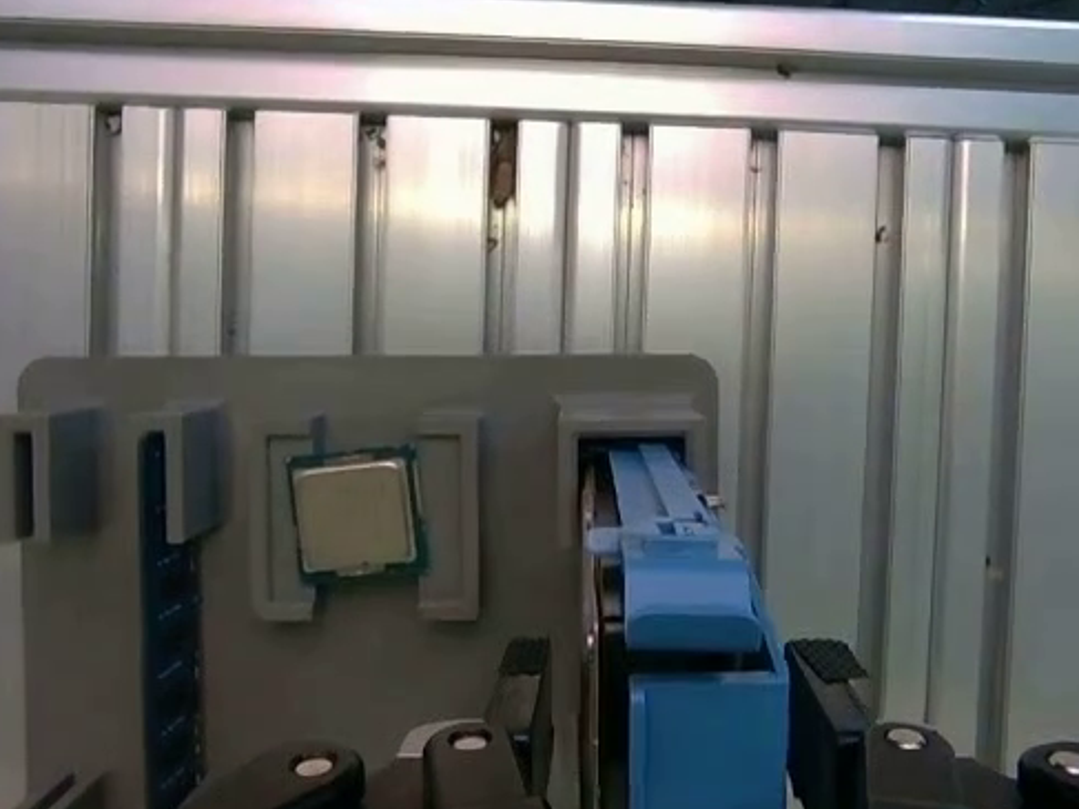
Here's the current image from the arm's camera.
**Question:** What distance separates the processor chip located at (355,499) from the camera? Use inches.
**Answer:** 10 inches

